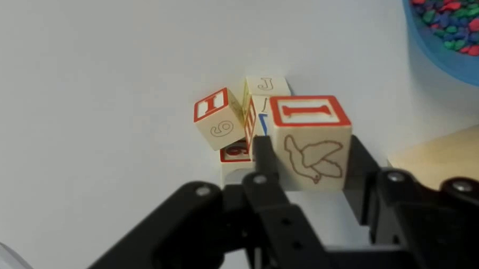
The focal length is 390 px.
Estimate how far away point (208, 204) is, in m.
0.113
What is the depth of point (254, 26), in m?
0.274
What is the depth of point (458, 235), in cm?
9.5
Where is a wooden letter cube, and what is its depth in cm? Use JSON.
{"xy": [314, 145], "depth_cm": 15.3}
